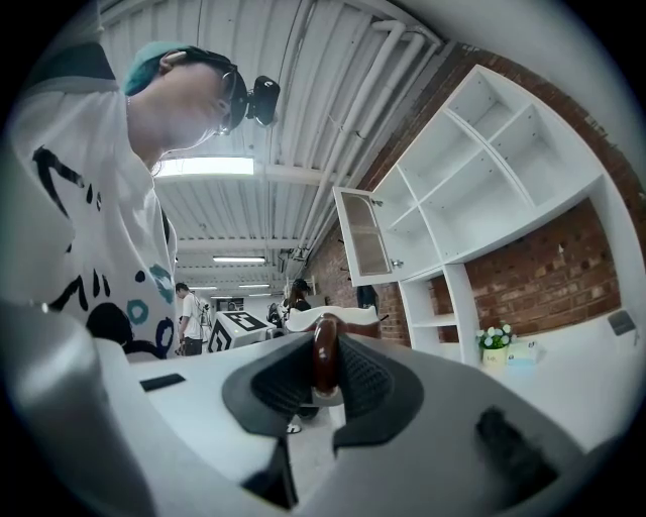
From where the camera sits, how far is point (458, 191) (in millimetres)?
582

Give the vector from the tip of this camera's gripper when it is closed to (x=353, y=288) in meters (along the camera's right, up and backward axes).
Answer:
(0.376, -0.353, -1.840)

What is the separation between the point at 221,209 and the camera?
2.318m

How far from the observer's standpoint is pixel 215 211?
7.614ft

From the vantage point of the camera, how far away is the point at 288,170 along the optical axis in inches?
68.37

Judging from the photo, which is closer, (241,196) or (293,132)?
(293,132)

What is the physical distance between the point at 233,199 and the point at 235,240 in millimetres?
1337

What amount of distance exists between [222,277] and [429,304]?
5074 mm

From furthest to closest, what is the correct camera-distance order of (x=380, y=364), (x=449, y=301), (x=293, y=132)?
(x=293, y=132) > (x=449, y=301) > (x=380, y=364)

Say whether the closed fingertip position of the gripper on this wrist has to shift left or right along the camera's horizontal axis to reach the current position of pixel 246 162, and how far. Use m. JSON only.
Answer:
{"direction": "left", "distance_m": 0.772}

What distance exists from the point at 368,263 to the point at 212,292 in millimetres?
5535

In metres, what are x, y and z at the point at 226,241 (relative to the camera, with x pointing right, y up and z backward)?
(-2.301, 0.359, -3.169)

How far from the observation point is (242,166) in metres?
1.291

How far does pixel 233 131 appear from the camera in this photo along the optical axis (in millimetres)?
1199

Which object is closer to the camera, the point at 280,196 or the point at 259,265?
the point at 280,196

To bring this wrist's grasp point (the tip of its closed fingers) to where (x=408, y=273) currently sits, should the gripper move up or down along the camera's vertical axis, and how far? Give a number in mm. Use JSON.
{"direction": "down", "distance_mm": 43}

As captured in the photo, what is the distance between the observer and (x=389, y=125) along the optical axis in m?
1.081

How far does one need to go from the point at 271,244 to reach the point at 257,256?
1.516 ft

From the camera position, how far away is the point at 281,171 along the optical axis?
66.80 inches

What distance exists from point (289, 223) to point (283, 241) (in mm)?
641

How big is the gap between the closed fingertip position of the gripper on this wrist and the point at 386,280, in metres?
0.764

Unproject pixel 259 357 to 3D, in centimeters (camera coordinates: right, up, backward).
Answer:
(-3.1, -4.7, -6.1)

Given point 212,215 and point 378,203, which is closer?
point 378,203

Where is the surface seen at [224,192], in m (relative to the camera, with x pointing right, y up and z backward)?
(-1.558, 1.003, -1.994)

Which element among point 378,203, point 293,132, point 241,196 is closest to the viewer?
point 378,203

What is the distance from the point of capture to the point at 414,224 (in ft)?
2.872

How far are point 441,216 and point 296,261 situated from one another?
134.53 inches
